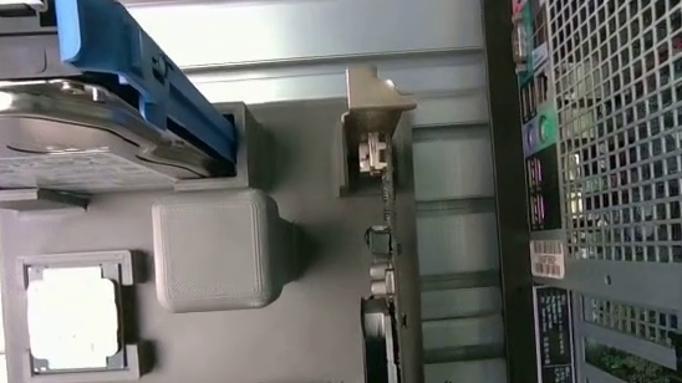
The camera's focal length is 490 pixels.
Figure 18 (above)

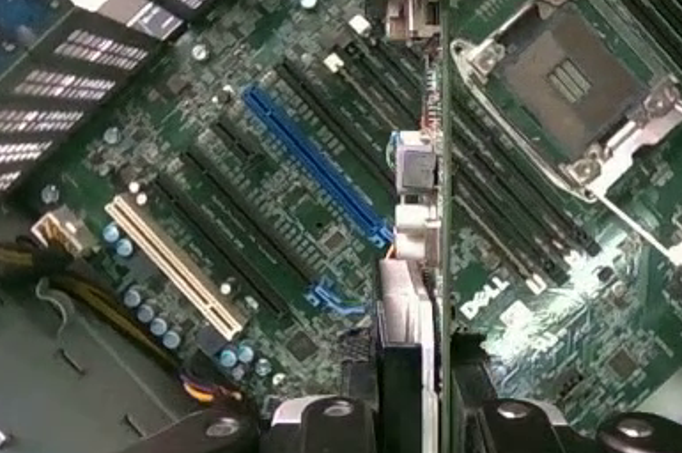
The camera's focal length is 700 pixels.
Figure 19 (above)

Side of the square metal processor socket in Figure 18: left.
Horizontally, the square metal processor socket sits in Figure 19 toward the right.
